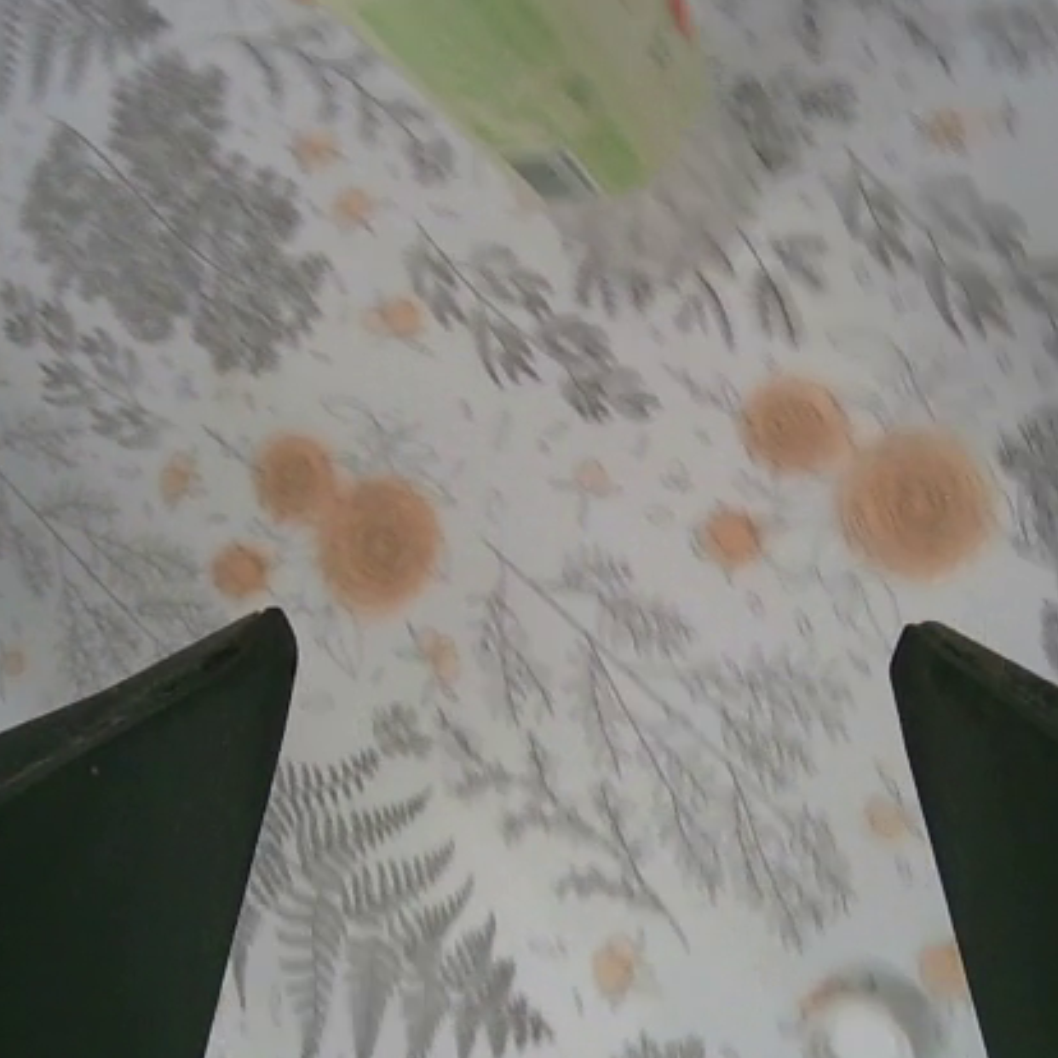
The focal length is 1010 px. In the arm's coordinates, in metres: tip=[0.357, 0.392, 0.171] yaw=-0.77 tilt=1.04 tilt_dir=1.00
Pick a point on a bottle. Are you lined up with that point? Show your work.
Bottle: at (509, 19)
Where the gripper would land if it went straight down: (765, 649)
Error right in the image ≈ -0.017 m
Error up in the image ≈ 0.107 m
Image right, in the arm's axes = (cos(yaw), sin(yaw)) = (cos(-0.77), sin(-0.77)) = (0.718, -0.696)
Image up, in the arm's axes = (-sin(yaw), cos(yaw)) = (0.696, 0.718)
Move = error right × image right + error up × image up = -0.017 × (0.718, -0.696) + 0.107 × (0.696, 0.718) = (0.062, 0.089) m
New position = tip + move = (0.357, 0.392) + (0.062, 0.089) = (0.419, 0.481) m
Length of the move = √(0.062² + 0.089²) = 0.108 m
Lined up (within 0.02 m)? 0.108 ≥ 0.02, so no
